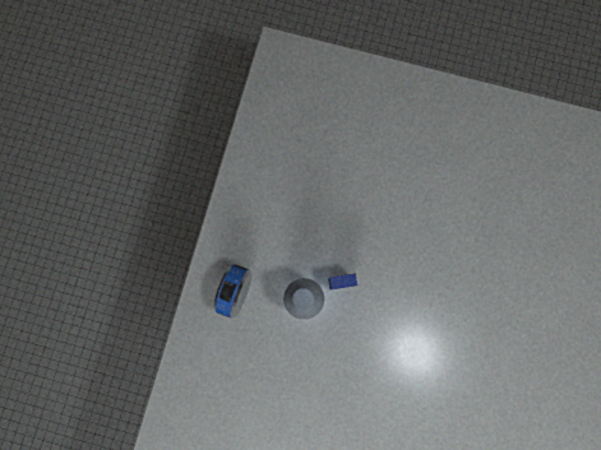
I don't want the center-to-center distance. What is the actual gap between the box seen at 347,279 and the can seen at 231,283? Approx. 12.9cm
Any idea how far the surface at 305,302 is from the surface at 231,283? Approx. 13.2cm
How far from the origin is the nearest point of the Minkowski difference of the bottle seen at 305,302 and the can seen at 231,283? Approx. 6.7cm
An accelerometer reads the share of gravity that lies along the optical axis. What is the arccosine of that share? Approx. 10 degrees
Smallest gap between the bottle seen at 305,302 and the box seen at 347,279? Approx. 1.3cm
